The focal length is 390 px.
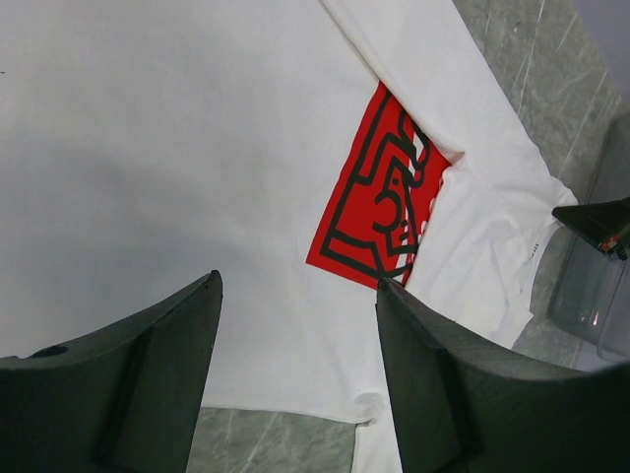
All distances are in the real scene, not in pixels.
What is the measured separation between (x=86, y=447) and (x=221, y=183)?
0.630ft

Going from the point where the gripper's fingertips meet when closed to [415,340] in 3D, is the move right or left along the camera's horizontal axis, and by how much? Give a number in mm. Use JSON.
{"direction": "right", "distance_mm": 31}

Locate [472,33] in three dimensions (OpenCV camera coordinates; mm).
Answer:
(154, -199, 370)

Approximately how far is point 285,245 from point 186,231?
0.246ft

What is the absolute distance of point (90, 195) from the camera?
20.1 cm

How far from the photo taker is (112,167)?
0.205 meters

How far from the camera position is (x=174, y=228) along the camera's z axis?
0.232 meters

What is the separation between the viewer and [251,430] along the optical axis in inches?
11.91

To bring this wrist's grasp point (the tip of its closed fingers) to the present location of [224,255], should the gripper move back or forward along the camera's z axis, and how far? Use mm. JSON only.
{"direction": "forward", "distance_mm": 107}

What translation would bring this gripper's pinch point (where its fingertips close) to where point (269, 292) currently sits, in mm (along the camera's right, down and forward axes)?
(-27, 21, 135)

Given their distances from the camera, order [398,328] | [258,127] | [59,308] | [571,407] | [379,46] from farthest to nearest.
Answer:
[379,46] → [258,127] → [59,308] → [398,328] → [571,407]

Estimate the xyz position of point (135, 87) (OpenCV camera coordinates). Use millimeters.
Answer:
(-95, -81, 204)

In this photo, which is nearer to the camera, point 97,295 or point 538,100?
point 97,295

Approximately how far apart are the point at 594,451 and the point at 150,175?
8.80 inches

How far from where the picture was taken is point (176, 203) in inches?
9.04

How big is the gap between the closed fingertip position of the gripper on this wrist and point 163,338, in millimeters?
63

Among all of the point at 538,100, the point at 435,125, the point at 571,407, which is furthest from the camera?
the point at 538,100

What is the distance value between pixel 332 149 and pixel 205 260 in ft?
0.410

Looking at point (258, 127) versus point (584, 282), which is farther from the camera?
point (584, 282)

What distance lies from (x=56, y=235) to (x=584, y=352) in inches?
38.19

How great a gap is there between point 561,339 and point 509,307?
0.264 metres

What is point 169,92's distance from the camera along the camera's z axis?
215mm

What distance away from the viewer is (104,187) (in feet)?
0.672

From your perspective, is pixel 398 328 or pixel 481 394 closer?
pixel 481 394

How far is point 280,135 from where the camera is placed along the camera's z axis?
0.262 metres

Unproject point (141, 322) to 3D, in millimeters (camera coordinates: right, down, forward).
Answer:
(-43, 21, 95)

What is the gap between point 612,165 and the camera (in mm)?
647
